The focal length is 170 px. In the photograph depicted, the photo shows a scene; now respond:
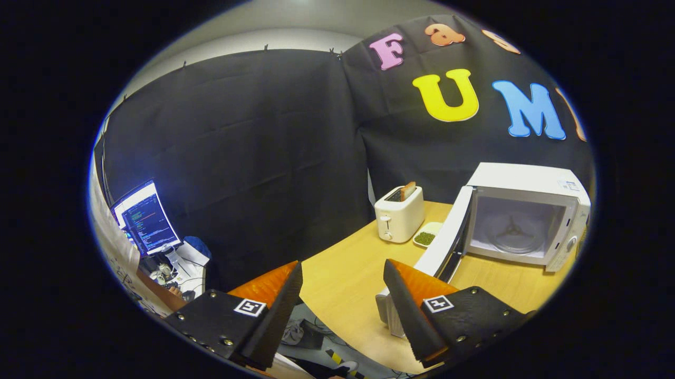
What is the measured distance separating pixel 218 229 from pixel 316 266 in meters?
0.535

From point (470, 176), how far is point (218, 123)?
1222mm

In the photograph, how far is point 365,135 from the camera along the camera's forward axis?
105.6 centimetres

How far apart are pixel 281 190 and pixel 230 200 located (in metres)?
0.268

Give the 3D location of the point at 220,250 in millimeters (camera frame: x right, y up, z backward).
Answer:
(-623, -318, -683)

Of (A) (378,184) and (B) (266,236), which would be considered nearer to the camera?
(B) (266,236)

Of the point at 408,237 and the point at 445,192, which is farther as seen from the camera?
the point at 445,192

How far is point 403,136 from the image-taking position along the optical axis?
0.856 meters

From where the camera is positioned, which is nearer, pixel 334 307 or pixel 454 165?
pixel 334 307

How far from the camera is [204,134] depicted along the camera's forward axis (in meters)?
0.562

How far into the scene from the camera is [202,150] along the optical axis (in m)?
0.575

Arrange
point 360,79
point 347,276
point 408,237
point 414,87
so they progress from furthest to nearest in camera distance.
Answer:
point 360,79 → point 414,87 → point 408,237 → point 347,276

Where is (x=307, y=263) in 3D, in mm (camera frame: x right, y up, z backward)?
(-131, -288, -591)

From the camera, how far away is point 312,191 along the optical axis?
0.923 m

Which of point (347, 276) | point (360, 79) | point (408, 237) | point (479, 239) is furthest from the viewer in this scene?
point (360, 79)

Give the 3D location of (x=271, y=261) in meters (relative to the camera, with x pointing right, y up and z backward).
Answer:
(-0.397, -0.422, -0.845)

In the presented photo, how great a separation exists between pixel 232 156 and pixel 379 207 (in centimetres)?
69.2

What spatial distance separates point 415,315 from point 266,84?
1056 mm

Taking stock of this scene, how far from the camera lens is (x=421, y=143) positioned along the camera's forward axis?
0.794 meters

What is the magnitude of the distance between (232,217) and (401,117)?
1.055 metres

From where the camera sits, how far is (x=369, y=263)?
0.519 meters

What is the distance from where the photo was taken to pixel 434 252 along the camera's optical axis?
179 mm

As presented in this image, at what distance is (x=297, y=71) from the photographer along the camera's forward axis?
724mm
